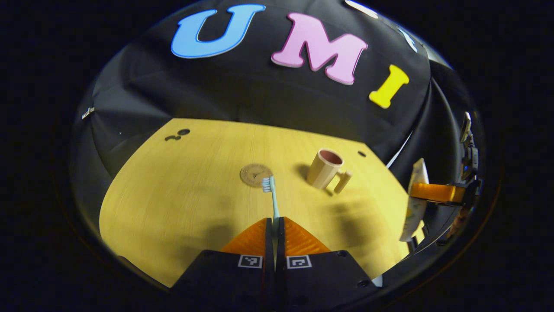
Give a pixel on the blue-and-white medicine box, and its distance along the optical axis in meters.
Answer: I don't see the blue-and-white medicine box anywhere in the frame.
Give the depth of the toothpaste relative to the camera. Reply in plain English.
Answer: I'd need a view that shows the toothpaste, and this one doesn't.
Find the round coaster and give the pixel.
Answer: <253, 174>
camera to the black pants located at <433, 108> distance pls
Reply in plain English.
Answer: The camera can't see the black pants from here.
